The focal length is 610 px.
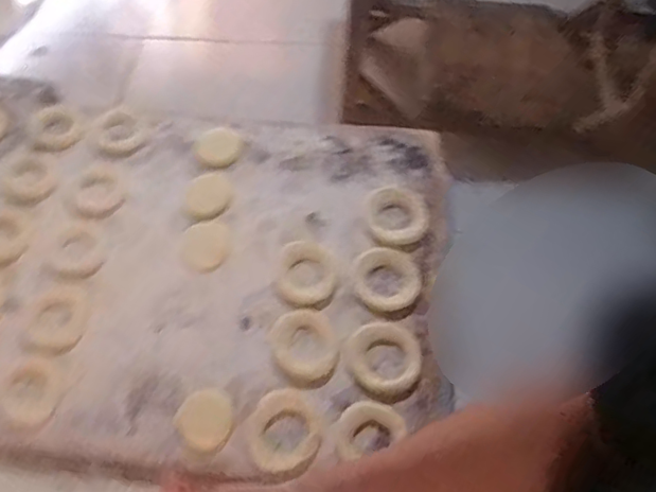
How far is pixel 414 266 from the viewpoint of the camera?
2.123ft

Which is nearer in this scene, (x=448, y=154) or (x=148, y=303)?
(x=148, y=303)

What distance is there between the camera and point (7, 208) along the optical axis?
678mm

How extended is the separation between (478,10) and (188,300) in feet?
6.262

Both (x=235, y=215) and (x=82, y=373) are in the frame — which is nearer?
(x=82, y=373)

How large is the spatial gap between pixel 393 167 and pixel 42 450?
0.464 meters

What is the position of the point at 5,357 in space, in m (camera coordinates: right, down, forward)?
(-0.314, 0.109, 0.586)

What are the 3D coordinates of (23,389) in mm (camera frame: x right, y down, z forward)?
(-288, 136, 569)

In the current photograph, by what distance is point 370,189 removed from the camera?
698 millimetres

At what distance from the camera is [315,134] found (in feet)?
2.468

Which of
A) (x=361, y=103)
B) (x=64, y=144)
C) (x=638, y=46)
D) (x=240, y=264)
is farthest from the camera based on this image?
(x=638, y=46)

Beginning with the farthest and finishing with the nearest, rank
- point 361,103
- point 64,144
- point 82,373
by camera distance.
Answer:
point 361,103, point 64,144, point 82,373

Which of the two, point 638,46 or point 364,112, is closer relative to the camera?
point 364,112

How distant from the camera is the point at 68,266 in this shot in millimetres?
645

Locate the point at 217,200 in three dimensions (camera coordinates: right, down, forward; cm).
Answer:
(-12.3, -5.0, 68.1)

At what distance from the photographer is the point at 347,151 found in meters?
0.728

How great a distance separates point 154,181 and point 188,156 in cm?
5.1

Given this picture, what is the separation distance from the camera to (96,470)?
550 millimetres

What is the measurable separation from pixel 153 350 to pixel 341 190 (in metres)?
0.270

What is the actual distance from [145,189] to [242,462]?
1.076 feet

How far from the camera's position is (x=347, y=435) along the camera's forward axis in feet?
1.803

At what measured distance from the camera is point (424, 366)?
0.585 metres

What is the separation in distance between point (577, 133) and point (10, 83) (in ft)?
6.075
